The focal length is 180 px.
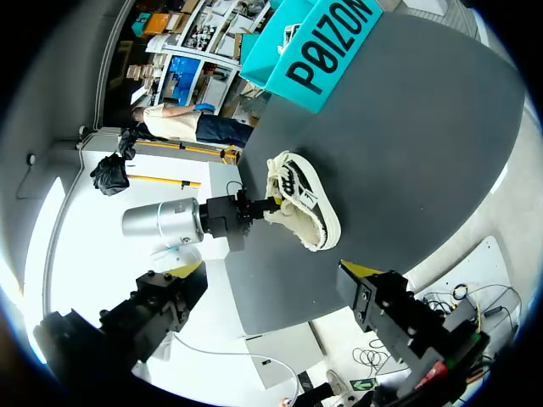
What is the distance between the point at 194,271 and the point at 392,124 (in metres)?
0.344

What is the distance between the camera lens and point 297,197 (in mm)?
336

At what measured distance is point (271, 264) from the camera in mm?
512

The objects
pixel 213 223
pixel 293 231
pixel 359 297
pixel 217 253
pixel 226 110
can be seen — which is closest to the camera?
pixel 359 297

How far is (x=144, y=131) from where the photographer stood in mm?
1616

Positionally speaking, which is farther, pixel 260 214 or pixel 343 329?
pixel 343 329

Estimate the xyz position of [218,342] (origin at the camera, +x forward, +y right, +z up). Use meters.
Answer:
(1.135, -0.468, -1.213)

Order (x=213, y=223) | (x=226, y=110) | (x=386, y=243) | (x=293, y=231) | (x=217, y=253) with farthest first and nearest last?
(x=226, y=110), (x=217, y=253), (x=293, y=231), (x=213, y=223), (x=386, y=243)

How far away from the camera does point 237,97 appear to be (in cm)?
220.8

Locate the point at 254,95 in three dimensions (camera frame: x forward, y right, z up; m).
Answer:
(1.714, -0.205, 1.176)

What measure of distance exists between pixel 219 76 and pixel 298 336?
2.934 m

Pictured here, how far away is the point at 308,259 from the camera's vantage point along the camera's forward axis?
0.391m

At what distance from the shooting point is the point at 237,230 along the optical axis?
31.4 cm

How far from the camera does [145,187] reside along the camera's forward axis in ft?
5.719

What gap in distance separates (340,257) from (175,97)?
2.477m

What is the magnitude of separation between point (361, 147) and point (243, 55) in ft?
5.568

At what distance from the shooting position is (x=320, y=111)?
1.288ft

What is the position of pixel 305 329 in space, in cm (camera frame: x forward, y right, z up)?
(117.3, 27.2, -104.7)

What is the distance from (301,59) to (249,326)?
2.934ft

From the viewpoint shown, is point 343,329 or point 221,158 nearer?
point 343,329

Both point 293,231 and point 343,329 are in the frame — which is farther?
point 343,329

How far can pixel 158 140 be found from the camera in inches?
71.98

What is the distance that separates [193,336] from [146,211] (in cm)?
139.6
